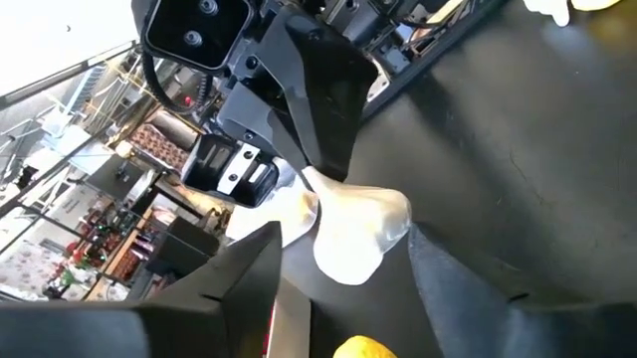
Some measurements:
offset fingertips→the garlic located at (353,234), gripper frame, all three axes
right by 0.0 centimetres, up by 0.6 centimetres, back by 0.9 centimetres
